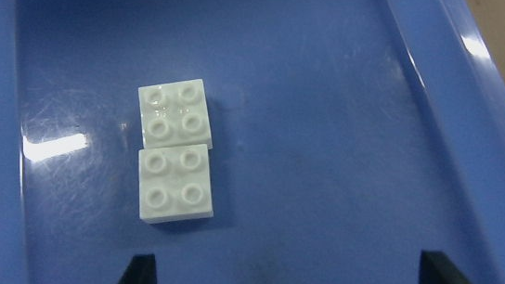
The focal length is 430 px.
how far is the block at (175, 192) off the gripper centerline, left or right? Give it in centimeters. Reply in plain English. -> Best guess: 4.7 centimeters left.
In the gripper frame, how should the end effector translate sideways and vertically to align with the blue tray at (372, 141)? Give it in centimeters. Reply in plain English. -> It's 5.1 centimeters right and 3.4 centimeters up.
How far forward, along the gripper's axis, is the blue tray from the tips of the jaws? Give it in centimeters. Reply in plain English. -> The blue tray: 7.2 centimeters.
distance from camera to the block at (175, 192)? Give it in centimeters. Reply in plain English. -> Looks like 19.5 centimeters.
